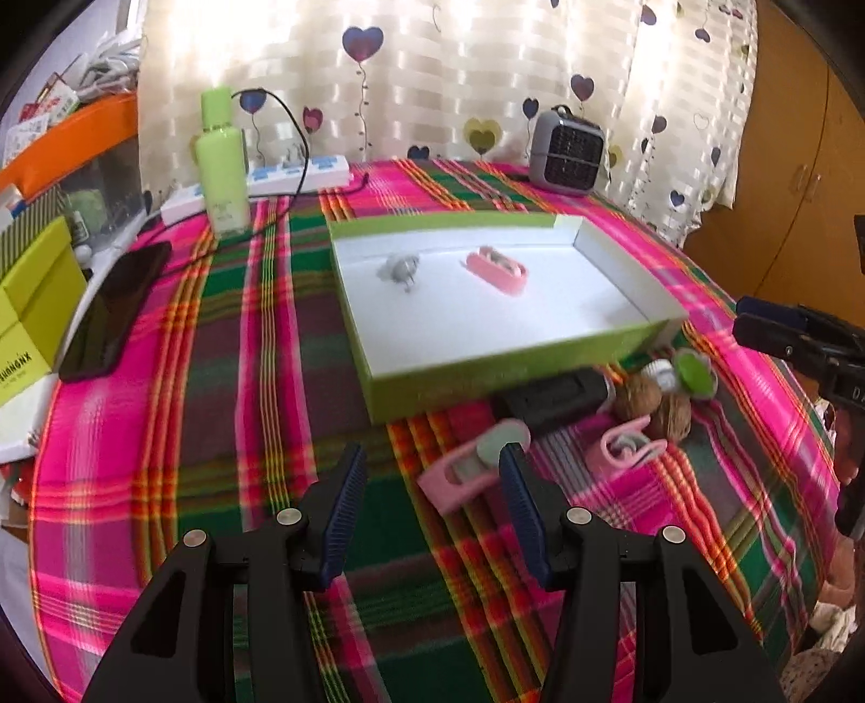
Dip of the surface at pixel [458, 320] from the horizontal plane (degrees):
0°
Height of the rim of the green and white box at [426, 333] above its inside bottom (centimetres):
3.4 cm
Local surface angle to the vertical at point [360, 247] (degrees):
4°
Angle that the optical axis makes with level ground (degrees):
46°
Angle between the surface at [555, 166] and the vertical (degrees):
5°
